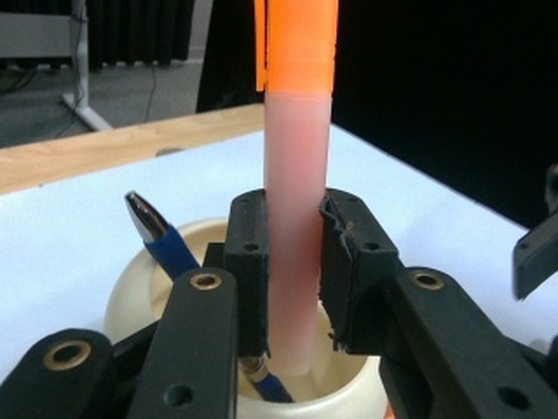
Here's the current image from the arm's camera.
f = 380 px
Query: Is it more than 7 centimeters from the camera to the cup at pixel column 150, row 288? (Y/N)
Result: Y
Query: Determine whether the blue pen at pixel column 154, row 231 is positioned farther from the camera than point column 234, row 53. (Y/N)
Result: N
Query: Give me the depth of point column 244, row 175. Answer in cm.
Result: Depth: 38.6 centimeters.
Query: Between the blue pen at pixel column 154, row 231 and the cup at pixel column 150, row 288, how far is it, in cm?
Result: It's about 2.0 centimeters.
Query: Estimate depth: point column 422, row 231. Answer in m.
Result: I'd estimate 0.392 meters.
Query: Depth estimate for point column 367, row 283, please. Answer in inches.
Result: About 3.0 inches from the camera.
